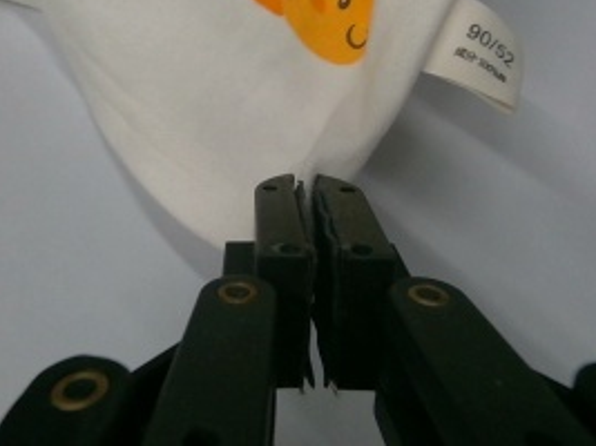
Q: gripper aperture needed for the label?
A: 0.8 inches
